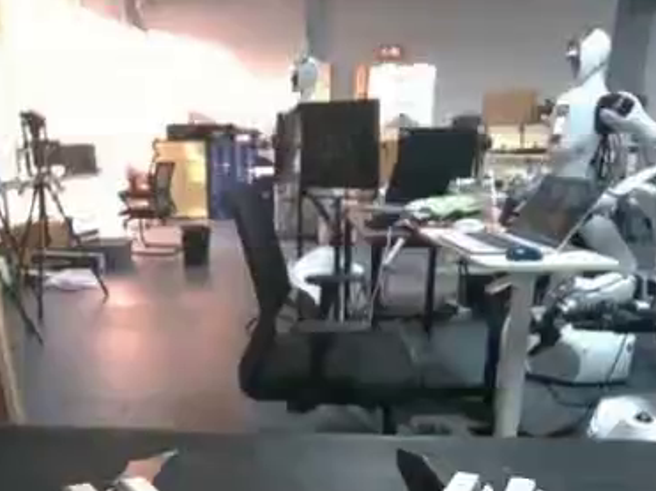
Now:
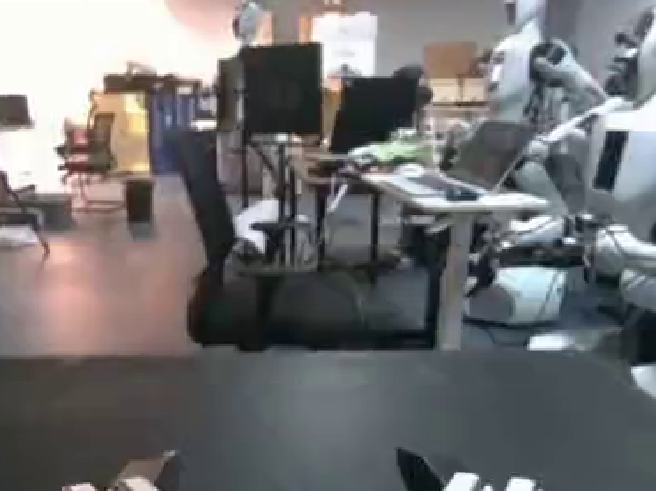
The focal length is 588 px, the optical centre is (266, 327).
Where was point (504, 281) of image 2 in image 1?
[570, 338]
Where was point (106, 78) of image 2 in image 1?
[169, 127]
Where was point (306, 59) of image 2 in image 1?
[363, 115]
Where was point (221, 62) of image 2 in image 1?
[280, 116]
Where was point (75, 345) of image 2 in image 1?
[129, 389]
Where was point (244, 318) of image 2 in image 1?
[297, 374]
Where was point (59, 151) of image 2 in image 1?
[121, 196]
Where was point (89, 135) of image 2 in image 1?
[150, 181]
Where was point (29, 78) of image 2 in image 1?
[97, 129]
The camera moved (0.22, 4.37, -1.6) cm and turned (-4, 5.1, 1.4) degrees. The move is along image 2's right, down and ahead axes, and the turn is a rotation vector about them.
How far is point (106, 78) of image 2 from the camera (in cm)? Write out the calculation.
In image 1: (169, 127)
Lens distortion: small
Corrected for the turn = (169, 127) rotated by (4, -5.1, -1.4) degrees = (105, 79)
Parallax in x = 105 - 106 = -1 px, too small to triangulate
Depth: about 629.5 cm
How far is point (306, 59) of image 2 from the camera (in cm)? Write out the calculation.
In image 1: (363, 115)
Lens distortion: small
Corrected for the turn = (363, 115) rotated by (4, -5.1, -1.4) degrees = (306, 68)
Parallax in y = 68 - 59 = 9 px, too small to triangulate
Depth: about 211.5 cm
